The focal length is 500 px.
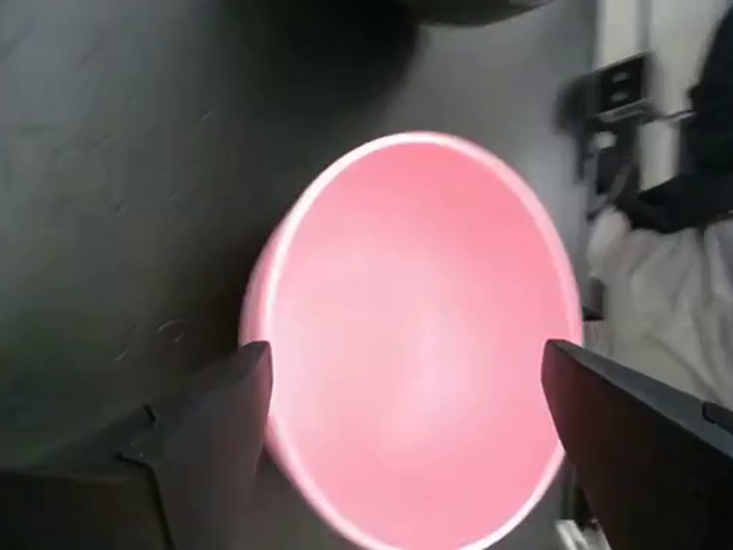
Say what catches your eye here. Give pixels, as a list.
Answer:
- pink bowl (416, 330)

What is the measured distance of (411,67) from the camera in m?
0.283

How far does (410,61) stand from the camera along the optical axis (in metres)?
0.283

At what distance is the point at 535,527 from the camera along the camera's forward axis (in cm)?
30.0

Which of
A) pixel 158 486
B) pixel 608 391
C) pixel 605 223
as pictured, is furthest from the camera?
pixel 605 223

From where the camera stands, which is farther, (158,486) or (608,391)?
(608,391)

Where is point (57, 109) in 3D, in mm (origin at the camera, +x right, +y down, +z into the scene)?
(-110, -59, 175)

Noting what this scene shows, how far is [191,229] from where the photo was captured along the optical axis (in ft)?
0.648

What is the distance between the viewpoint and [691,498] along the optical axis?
0.214 feet

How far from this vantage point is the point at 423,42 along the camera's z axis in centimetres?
29.1

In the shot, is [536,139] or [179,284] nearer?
[179,284]

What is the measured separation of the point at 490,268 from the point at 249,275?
11.1 cm

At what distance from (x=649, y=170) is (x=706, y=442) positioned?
42.4 cm

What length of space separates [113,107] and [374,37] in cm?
14.6

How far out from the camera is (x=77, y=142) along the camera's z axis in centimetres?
17.7

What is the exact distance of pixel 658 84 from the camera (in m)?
0.365

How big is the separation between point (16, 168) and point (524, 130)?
11.59 inches

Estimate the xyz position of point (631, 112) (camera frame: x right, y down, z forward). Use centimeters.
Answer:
(20.0, -12.3, 37.1)
